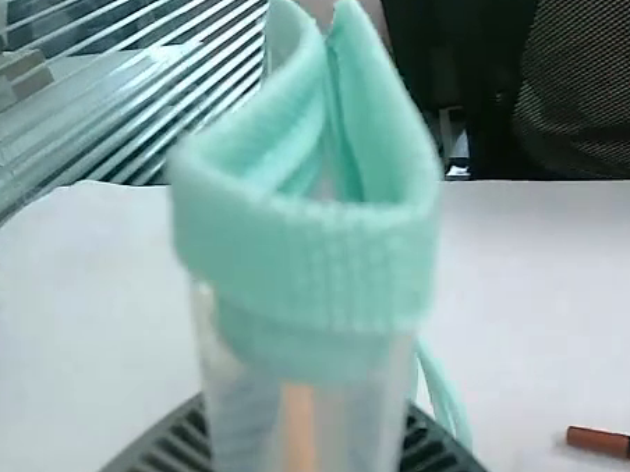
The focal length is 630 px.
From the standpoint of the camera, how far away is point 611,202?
1.442 feet

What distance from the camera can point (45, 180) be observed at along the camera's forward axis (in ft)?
2.433

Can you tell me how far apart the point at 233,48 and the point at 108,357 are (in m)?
0.704

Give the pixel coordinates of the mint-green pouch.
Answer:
[310, 233]

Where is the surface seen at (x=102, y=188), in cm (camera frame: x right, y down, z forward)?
(-21.1, -4.7, 62.8)

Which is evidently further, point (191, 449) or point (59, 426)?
point (59, 426)

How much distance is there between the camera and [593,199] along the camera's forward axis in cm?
44.7

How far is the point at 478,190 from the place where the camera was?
19.20 inches

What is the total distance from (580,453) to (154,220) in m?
0.391

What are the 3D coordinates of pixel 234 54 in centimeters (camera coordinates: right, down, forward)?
(-12.8, -28.8, 101.1)

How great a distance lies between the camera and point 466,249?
1.407 ft

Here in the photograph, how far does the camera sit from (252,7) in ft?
3.371

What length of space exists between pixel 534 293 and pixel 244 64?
0.764m

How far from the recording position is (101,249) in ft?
1.730

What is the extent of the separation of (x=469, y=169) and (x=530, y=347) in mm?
431

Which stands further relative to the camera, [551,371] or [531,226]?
[531,226]

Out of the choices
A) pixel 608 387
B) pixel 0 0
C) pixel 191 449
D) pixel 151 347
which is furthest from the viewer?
pixel 0 0

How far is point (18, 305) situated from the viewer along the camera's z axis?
1.580 feet
